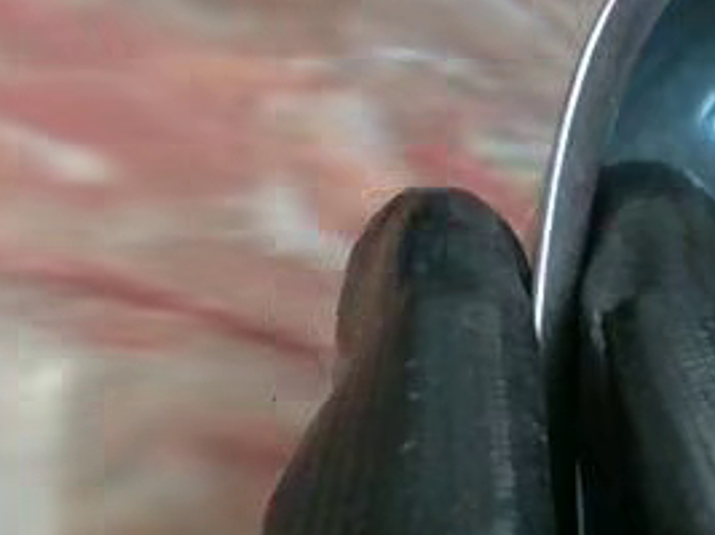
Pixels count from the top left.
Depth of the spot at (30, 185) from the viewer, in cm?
about 27.5cm
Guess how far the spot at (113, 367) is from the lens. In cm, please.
about 23.9cm
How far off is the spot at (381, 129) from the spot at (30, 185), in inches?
about 5.6in
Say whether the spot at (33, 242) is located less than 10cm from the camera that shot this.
nope
